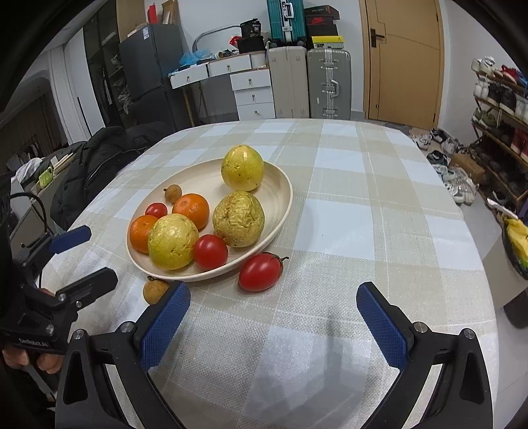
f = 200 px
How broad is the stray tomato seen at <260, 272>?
3.3 cm.
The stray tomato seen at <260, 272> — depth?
16.6 cm.
